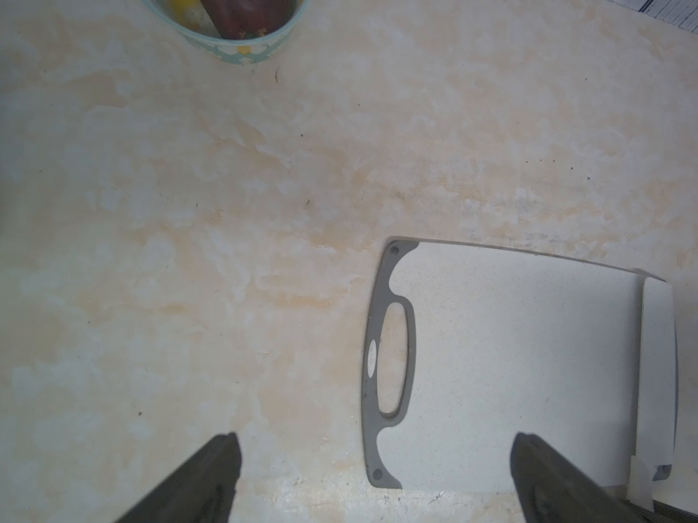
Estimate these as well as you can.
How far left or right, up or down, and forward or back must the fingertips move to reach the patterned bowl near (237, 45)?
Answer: Go 8.5 cm left, 12.6 cm up and 17.7 cm forward.
